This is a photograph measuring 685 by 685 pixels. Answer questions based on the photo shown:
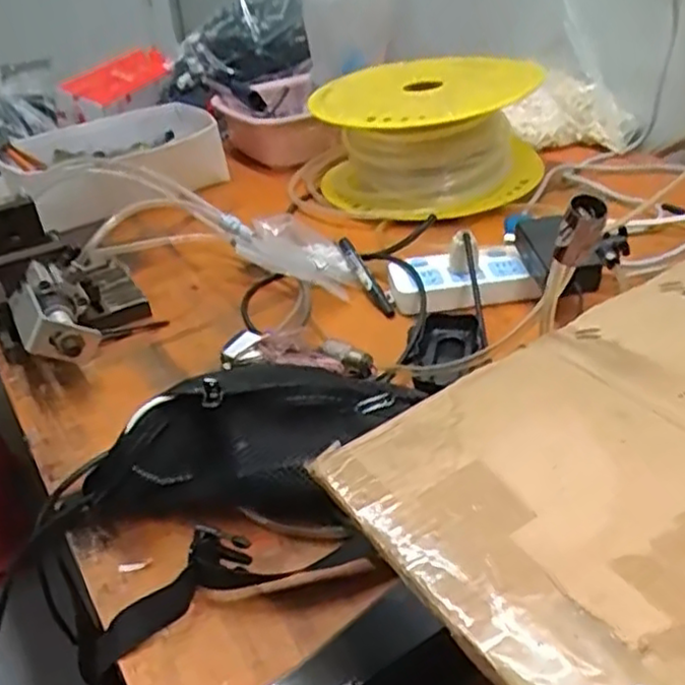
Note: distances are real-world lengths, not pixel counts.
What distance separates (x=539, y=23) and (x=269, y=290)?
2.660 ft

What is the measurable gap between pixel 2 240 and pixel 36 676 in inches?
32.73

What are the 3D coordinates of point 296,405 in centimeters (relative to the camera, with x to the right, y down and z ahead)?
(-3.2, 4.4, 50.3)

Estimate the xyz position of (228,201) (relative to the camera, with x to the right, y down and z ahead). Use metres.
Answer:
(-0.176, -0.217, 1.112)

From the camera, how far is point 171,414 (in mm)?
497

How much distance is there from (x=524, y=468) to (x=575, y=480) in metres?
0.023

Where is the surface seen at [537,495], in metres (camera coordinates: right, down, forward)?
(0.088, 0.069, 0.324)

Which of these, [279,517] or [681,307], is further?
[279,517]

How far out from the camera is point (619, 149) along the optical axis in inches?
42.47

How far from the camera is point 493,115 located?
35.01 inches

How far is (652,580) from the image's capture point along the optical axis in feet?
0.928

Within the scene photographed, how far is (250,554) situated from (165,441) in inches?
3.78

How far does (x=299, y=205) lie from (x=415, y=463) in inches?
26.85

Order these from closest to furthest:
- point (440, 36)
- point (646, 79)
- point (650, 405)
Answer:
1. point (650, 405)
2. point (646, 79)
3. point (440, 36)

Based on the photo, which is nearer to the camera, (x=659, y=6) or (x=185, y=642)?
(x=185, y=642)

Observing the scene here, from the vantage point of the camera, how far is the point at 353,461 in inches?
14.45

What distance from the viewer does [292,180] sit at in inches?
41.03

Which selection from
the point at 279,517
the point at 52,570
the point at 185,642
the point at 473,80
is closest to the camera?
the point at 185,642

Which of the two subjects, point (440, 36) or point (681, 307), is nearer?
point (681, 307)

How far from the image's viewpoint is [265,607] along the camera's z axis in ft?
1.510

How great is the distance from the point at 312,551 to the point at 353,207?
1.878ft

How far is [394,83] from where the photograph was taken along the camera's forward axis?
3.127 feet

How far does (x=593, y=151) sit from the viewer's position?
1.082 metres
